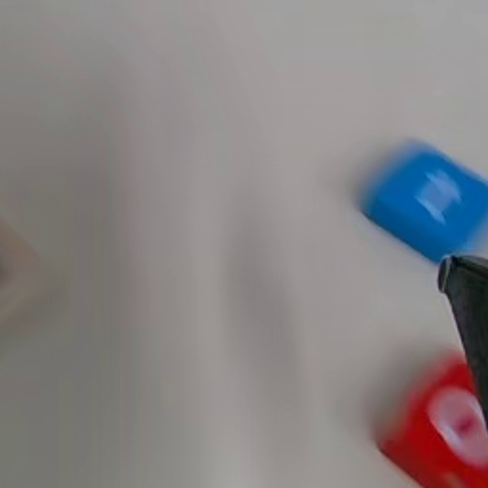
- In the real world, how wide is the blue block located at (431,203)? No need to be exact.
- about 3 centimeters
